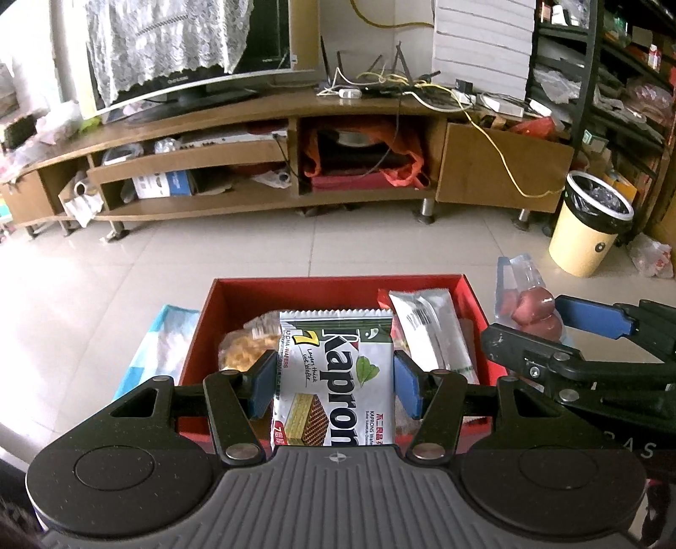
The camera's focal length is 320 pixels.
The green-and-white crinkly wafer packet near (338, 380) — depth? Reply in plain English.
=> In camera coordinates, the green-and-white crinkly wafer packet near (338, 380) has a depth of 138 millimeters.
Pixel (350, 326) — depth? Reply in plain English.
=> In camera coordinates, pixel (350, 326) has a depth of 150 millimeters.
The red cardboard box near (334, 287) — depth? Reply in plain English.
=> In camera coordinates, the red cardboard box near (334, 287) has a depth of 339 millimeters.
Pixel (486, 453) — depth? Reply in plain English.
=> In camera coordinates, pixel (486, 453) has a depth of 55 millimeters.
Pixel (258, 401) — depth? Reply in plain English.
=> In camera coordinates, pixel (258, 401) has a depth of 108 millimeters.
